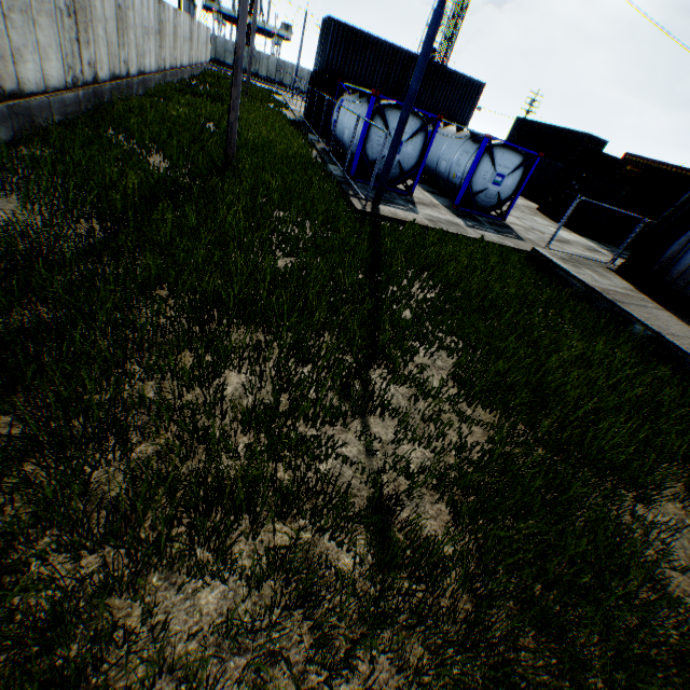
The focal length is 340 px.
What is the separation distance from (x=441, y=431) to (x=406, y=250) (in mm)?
5553

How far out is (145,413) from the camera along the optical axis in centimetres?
331

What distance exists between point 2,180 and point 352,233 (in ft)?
20.7

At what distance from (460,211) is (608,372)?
1111 centimetres

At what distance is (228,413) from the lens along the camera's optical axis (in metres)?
3.65

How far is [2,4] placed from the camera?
260 inches

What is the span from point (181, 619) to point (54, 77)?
12218 mm

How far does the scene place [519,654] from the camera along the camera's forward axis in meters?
2.41

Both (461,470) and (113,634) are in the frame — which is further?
(461,470)

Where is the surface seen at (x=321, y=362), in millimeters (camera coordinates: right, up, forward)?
(-298, -229, 4434)

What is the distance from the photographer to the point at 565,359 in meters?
6.25

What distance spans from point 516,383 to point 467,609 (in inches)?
133

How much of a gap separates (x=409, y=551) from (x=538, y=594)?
3.47 feet

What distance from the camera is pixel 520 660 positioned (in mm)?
2396

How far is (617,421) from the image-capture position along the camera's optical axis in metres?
5.21

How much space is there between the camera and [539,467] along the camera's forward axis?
382 centimetres

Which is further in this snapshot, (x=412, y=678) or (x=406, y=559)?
(x=406, y=559)

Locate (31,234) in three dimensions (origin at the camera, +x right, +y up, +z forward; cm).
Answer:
(-444, 157, 489)

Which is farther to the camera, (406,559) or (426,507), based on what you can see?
(426,507)

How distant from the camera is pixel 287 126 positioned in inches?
738

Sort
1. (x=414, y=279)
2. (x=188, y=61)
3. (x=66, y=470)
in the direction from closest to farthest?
(x=66, y=470) < (x=414, y=279) < (x=188, y=61)

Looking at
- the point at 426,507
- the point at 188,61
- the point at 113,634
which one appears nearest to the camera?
the point at 113,634

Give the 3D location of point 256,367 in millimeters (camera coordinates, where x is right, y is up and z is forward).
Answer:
(-1046, -260, 4059)
